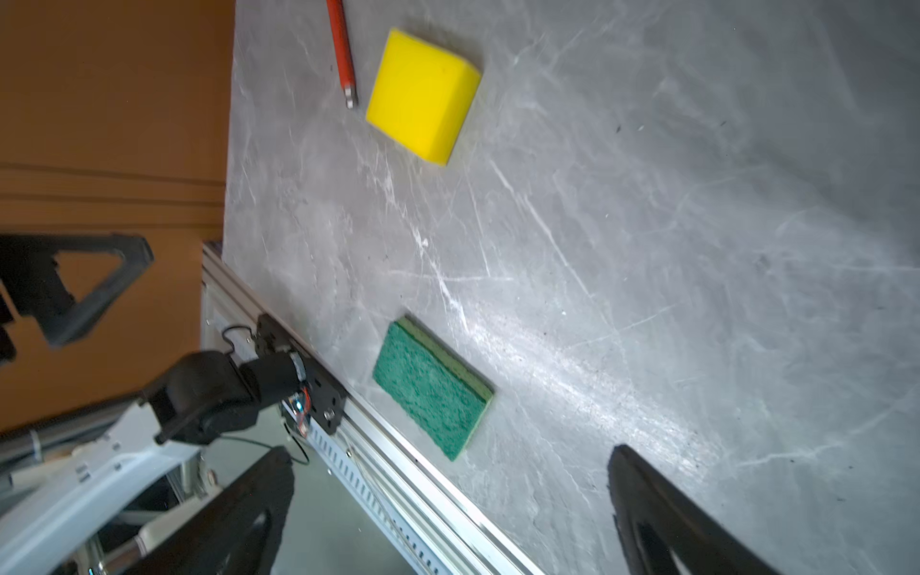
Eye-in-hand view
distance between the dark green sponge located at (x=442, y=394) and the bright yellow sponge located at (x=426, y=85) (inches) ... 9.5
sensor-to-bright yellow sponge located at (x=426, y=85) distance (inches) ... 9.9
true length of the dark green sponge located at (x=442, y=394) (inches) ... 4.5
range to the dark green sponge located at (x=442, y=394) (inches) ... 11.4
